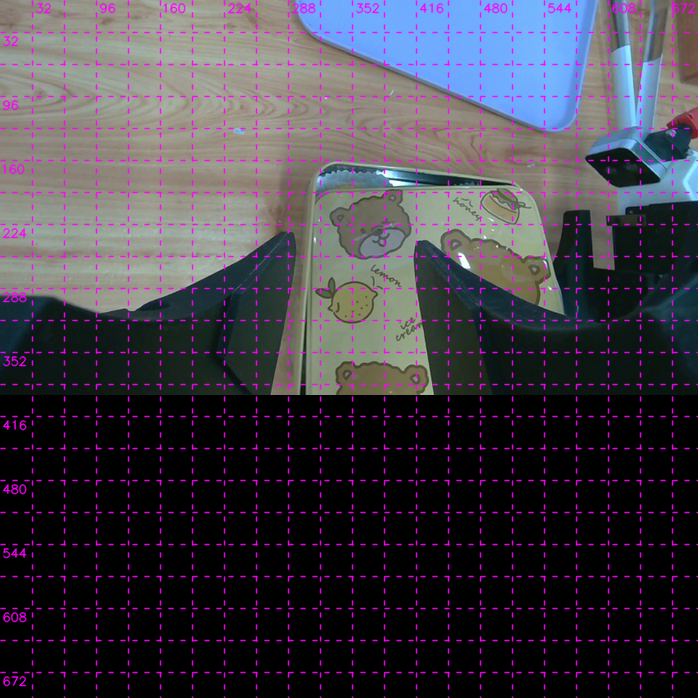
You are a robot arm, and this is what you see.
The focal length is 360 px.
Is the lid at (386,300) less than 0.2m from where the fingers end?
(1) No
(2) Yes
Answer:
2
